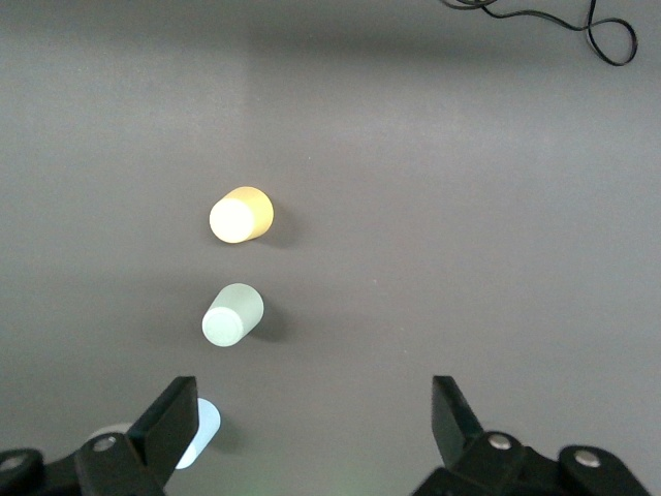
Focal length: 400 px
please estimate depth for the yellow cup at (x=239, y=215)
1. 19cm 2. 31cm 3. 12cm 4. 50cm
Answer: 4
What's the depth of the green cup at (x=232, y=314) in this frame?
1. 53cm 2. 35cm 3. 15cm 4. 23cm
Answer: 1
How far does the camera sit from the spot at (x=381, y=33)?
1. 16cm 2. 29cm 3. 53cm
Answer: 3
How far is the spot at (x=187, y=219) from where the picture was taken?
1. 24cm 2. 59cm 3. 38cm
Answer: 2
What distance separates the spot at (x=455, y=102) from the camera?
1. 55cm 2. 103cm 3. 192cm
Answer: 1
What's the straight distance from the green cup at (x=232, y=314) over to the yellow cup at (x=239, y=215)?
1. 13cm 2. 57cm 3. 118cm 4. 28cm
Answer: 1
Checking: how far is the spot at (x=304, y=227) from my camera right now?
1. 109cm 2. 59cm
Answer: 2
